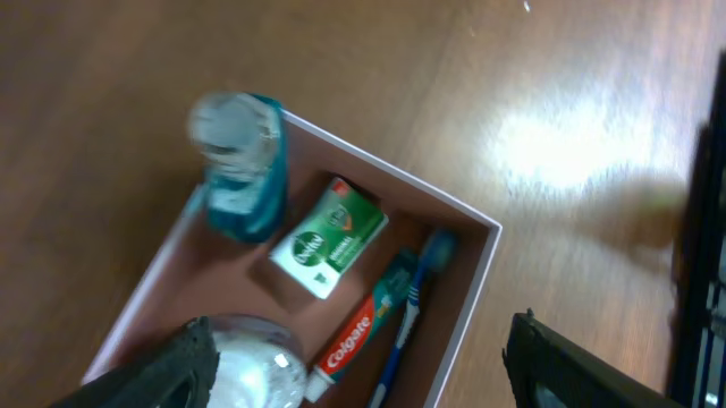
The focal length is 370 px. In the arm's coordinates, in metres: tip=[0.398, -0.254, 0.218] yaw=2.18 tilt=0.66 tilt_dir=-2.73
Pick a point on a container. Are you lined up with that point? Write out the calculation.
Container: at (210, 277)
Where the gripper would land if it went straight down: (324, 294)
Offset right in the picture ≈ -0.093 m
Offset up in the picture ≈ 0.012 m
Picture right, in the arm's axes = (cos(yaw), sin(yaw)) = (cos(2.18), sin(2.18)) = (-0.572, 0.820)
Picture up, in the arm's axes = (-sin(yaw), cos(yaw)) = (-0.820, -0.572)
Move = offset right · picture right + offset up · picture up = -0.093 · (-0.572, 0.820) + 0.012 · (-0.820, -0.572) = (0.043, -0.083) m
Goal = tip + move = (0.398, -0.254) + (0.043, -0.083) = (0.441, -0.337) m
Length of the move = √(0.043² + (-0.083)²) = 0.093 m
Lined up (within 0.02 m)? 0.093 ≥ 0.02, so no
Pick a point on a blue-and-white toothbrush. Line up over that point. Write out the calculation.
Blue-and-white toothbrush: at (439, 247)
Where the gripper would land if it went straight down: (324, 294)
Offset right in the picture ≈ 0.098 m
Offset up in the picture ≈ 0.040 m
Picture right, in the arm's axes = (cos(yaw), sin(yaw)) = (cos(2.18), sin(2.18)) = (-0.572, 0.820)
Picture up, in the arm's axes = (-sin(yaw), cos(yaw)) = (-0.820, -0.572)
Move = offset right · picture right + offset up · picture up = 0.098 · (-0.572, 0.820) + 0.040 · (-0.820, -0.572) = (-0.089, 0.057) m
Goal = tip + move = (0.398, -0.254) + (-0.089, 0.057) = (0.309, -0.197) m
Length of the move = √((-0.089)² + 0.057²) = 0.106 m
Lined up before the move (within 0.02 m)? 0.106 ≥ 0.02, so no
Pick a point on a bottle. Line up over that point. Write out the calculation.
Bottle: at (235, 119)
Where the gripper would land if it went straight down: (324, 294)
Offset right in the picture ≈ -0.045 m
Offset up in the picture ≈ 0.077 m
Picture right, in the arm's axes = (cos(yaw), sin(yaw)) = (cos(2.18), sin(2.18)) = (-0.572, 0.820)
Picture up, in the arm's axes = (-sin(yaw), cos(yaw)) = (-0.820, -0.572)
Move = offset right · picture right + offset up · picture up = -0.045 · (-0.572, 0.820) + 0.077 · (-0.820, -0.572) = (-0.037, -0.081) m
Goal = tip + move = (0.398, -0.254) + (-0.037, -0.081) = (0.361, -0.335) m
Length of the move = √((-0.037)² + (-0.081)²) = 0.089 m
Lined up before the move (within 0.02 m)? 0.089 ≥ 0.02, so no
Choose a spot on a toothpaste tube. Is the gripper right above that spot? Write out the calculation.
Toothpaste tube: at (387, 298)
Where the gripper would land if it went straight down: (324, 294)
Offset right in the picture ≈ 0.053 m
Offset up in the picture ≈ -0.004 m
Picture right, in the arm's axes = (cos(yaw), sin(yaw)) = (cos(2.18), sin(2.18)) = (-0.572, 0.820)
Picture up, in the arm's axes = (-sin(yaw), cos(yaw)) = (-0.820, -0.572)
Move = offset right · picture right + offset up · picture up = 0.053 · (-0.572, 0.820) + (-0.004) · (-0.820, -0.572) = (-0.027, 0.046) m
Goal = tip + move = (0.398, -0.254) + (-0.027, 0.046) = (0.371, -0.208) m
Length of the move = √((-0.027)² + 0.046²) = 0.053 m
Lined up (within 0.02 m)? 0.053 ≥ 0.02, so no
